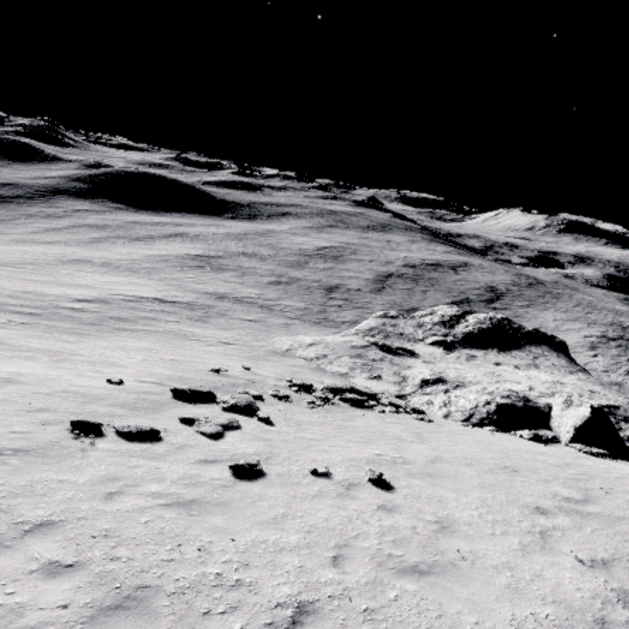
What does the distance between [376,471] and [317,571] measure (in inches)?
158

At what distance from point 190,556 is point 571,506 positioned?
917cm

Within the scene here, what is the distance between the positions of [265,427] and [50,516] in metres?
6.84

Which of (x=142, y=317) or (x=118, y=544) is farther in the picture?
(x=142, y=317)

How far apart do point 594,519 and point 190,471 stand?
9.34 meters

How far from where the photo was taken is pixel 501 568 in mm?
8173

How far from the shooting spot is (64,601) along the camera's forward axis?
618cm

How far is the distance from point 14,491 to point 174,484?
2.57 m

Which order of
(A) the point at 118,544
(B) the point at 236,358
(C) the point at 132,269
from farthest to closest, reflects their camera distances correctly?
(C) the point at 132,269, (B) the point at 236,358, (A) the point at 118,544

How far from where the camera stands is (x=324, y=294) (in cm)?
6025

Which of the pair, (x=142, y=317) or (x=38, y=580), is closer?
(x=38, y=580)

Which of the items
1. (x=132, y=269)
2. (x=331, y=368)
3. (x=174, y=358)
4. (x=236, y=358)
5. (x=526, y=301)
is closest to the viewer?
(x=174, y=358)

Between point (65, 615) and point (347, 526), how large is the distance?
4.56 m

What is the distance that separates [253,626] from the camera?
617 cm

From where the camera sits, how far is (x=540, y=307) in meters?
70.7

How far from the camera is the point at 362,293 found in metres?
64.7

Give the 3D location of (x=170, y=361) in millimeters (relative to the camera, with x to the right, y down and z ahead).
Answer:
(-6633, 2066, 22117)

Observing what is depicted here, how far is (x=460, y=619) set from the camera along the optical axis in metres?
6.77

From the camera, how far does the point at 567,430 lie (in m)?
19.2

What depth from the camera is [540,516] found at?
10.5 meters

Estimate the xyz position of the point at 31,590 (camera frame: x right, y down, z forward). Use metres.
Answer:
(-3.45, 3.35, 6.29)

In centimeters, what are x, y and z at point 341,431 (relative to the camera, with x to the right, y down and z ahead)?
(94, 372, 1507)

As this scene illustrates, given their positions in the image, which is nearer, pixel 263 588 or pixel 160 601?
pixel 160 601
